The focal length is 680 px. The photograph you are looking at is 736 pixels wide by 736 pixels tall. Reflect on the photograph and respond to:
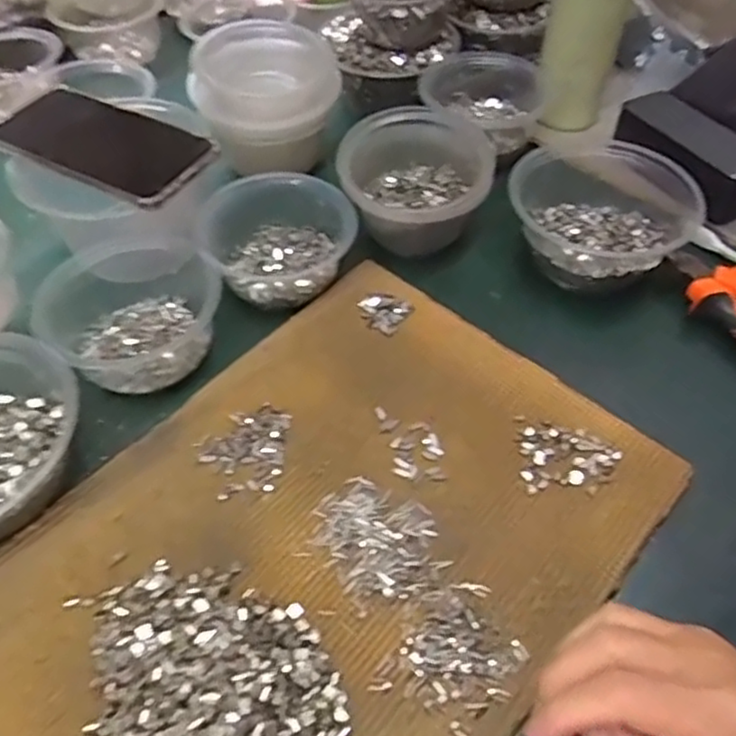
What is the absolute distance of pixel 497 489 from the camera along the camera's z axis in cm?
40.4

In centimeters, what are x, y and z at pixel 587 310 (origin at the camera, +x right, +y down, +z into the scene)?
(16.9, -4.5, 51.7)

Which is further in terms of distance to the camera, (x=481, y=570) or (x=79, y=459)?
(x=79, y=459)

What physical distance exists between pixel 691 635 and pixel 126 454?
12.60 inches

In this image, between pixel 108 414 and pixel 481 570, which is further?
pixel 108 414

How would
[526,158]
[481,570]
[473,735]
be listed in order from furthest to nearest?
[526,158], [481,570], [473,735]

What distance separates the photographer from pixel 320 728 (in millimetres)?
330

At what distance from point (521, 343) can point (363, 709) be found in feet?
0.922

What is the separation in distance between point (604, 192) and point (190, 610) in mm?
462

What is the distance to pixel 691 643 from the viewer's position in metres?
0.303

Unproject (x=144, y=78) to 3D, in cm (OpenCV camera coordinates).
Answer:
(-20.2, -26.3, 59.6)

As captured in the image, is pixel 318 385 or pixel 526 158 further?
pixel 526 158

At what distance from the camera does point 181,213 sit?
1.763 ft

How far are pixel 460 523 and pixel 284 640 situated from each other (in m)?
0.113

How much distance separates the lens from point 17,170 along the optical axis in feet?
1.538

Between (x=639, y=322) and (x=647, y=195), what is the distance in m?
0.131

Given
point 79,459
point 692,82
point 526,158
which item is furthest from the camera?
point 692,82

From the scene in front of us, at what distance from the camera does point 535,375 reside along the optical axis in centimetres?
45.1

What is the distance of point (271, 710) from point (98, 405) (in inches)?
9.16

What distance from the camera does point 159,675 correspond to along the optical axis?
334 mm

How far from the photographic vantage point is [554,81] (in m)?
0.589

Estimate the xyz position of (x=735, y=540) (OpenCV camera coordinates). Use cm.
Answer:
(21.1, 9.8, 39.6)

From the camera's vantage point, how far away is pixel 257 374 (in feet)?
1.510
